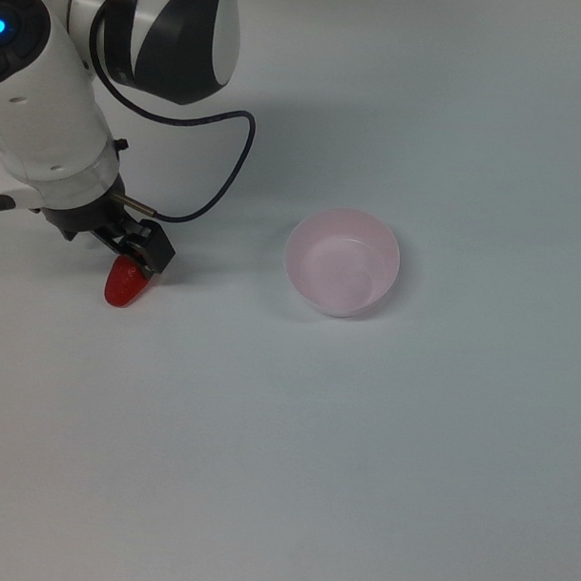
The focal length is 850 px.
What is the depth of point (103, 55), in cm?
64.3
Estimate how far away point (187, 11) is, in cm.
62.4
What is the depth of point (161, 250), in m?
0.811
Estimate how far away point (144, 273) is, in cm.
85.7
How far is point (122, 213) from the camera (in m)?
0.779
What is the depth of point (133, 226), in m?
0.787
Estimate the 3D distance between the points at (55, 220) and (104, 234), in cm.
5.7
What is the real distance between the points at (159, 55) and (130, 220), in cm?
21.0
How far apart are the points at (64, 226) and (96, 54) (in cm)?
17.8
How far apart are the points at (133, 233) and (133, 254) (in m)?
0.041
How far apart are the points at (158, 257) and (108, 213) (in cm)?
8.3
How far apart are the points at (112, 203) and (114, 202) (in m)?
0.003
